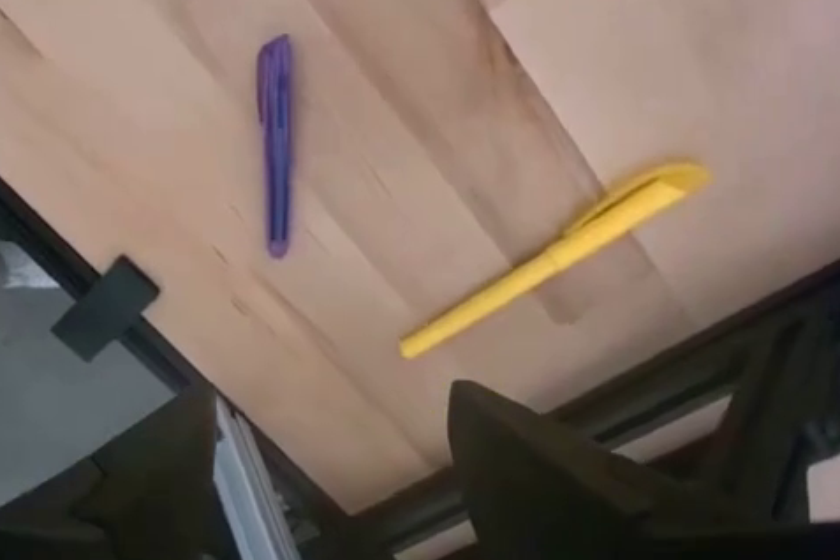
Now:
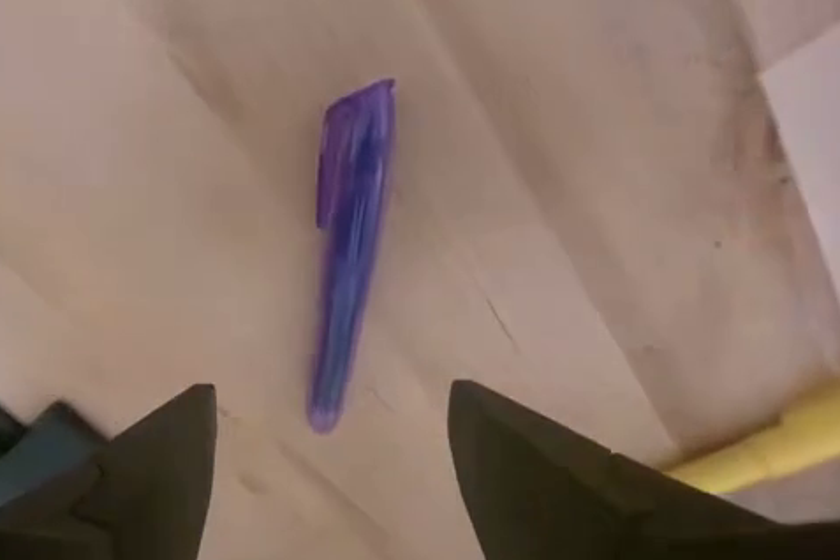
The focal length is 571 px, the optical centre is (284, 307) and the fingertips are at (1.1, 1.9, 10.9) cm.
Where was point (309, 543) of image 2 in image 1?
[282, 353]
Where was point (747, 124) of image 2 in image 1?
[491, 41]
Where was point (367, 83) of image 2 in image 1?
[275, 36]
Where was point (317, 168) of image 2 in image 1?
[256, 87]
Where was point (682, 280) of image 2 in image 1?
[480, 142]
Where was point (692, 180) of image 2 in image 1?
[470, 78]
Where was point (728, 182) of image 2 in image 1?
[490, 78]
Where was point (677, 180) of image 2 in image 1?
[461, 79]
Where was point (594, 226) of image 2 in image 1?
[421, 112]
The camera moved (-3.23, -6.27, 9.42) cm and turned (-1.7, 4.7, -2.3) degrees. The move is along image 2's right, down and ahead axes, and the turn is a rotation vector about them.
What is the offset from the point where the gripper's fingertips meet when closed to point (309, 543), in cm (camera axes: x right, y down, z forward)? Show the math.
In image 1: (282, 353)
Lens distortion: small
Without the rotation = (282, 353) rotated by (1.7, -4.7, 2.3) degrees = (234, 335)
Disparity in y = 335 - 543 = -208 px
Pixels from centre = 335 - 307 = 28 px
Depth = (focal length * move down - pixels from centre * move ahead) / disparity = (571 * (-6.27) - 28 * 9.42) / (-208) = (-3580.17 - 263.76) / (-208) = -3843.93 / (-208) = 18.5 cm
Right of the camera = (x - centre x) * depth / focal length = (309 - 284) * 18.5 / 571 = 0.8 cm
Down from the camera = (y - centre y) * depth / focal length = (543 - 307) * 18.5 / 571 = 7.6 cm
Offset = (right, down, depth) - fingertips = (0.8, 7.6, 18.5) - (1.1, 1.9, 10.9) = (-0.3, 5.7, 7.6) cm
Between the fingers? no
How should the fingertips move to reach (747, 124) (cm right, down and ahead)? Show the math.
In image 1: (491, 41)
Lens distortion: small
Without the rotation = (491, 41) rotated by (1.7, -4.7, 2.3) degrees = (452, 35)
Disparity in x = 452 - 747 = -295 px
Pixels from centre = 452 - 284 = 168 px
Depth = (focal length * move right - pixels from centre * move ahead) / disparity = (571 * (-3.23) - 168 * 9.42) / (-295) = (-1844.33 - 1582.56) / (-295) = -3426.89 / (-295) = 11.6 cm
Right of the camera = (x - centre x) * depth / focal length = (747 - 284) * 11.6 / 571 = 9.4 cm
Down from the camera = (y - centre y) * depth / focal length = (124 - 307) * 11.6 / 571 = -3.7 cm
Offset = (right, down, depth) - fingertips = (9.4, -3.7, 11.6) - (1.1, 1.9, 10.9) = (8.3, -5.6, 0.7) cm
Between the fingers? no
